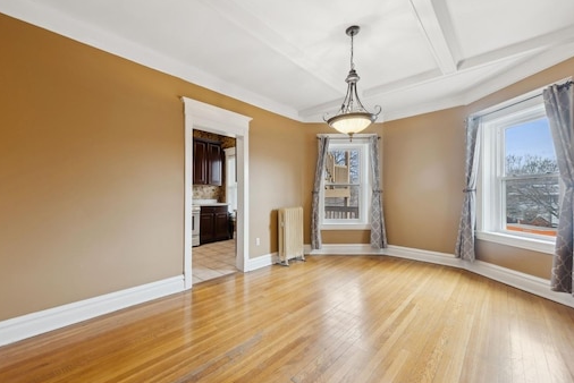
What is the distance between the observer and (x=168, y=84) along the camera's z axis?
287 centimetres

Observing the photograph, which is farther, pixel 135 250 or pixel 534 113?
pixel 534 113

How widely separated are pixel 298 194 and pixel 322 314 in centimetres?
261

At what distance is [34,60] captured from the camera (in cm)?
195

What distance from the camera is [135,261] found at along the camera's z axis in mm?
2545

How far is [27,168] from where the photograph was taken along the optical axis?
188 cm

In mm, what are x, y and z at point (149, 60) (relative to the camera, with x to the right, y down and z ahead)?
(-1535, -1437, 2684)

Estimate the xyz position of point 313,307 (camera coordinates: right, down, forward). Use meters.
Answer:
(0.25, 1.22, 2.64)

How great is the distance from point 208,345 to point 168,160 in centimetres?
200

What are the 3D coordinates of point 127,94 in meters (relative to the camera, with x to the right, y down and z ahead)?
(-1.68, -1.01, 2.51)

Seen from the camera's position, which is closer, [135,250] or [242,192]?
[135,250]

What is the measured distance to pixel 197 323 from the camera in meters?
2.21

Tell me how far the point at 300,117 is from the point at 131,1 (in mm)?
3230

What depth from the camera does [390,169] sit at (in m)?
4.98

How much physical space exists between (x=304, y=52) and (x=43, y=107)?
8.49 feet

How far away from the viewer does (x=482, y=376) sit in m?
1.75

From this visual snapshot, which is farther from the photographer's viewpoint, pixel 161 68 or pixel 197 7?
pixel 161 68

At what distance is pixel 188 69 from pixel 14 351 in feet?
10.3

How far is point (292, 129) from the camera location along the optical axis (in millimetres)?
4726

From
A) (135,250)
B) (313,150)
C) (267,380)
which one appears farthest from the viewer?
(313,150)

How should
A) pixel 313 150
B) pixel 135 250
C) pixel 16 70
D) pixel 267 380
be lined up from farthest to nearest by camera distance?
pixel 313 150 → pixel 135 250 → pixel 16 70 → pixel 267 380

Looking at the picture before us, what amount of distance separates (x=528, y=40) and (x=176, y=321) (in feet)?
14.9

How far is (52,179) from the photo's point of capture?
2007mm
